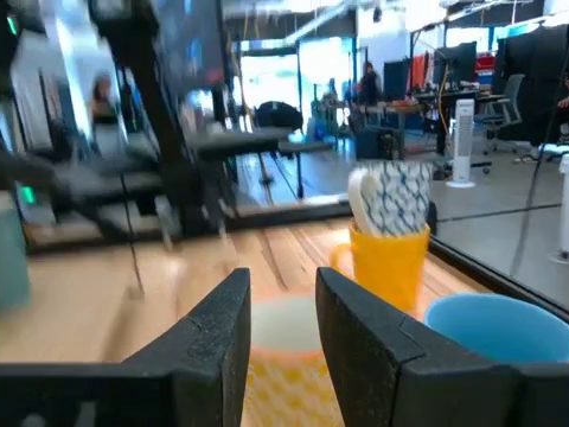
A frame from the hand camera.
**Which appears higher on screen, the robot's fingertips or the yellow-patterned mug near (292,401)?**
the robot's fingertips

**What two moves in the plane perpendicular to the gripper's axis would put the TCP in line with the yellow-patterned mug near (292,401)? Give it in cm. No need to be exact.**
right: 1 centimetre, down: 14 centimetres

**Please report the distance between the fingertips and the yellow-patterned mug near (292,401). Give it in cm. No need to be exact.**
17 centimetres

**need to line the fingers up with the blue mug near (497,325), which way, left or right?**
right

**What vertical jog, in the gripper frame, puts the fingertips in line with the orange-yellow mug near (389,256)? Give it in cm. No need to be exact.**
down: 14 centimetres

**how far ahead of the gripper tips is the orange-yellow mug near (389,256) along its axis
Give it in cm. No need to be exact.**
30 centimetres

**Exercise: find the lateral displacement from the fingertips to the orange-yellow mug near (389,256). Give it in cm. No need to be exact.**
right: 15 centimetres

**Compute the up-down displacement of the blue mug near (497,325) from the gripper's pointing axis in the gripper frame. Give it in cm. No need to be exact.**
down: 12 centimetres

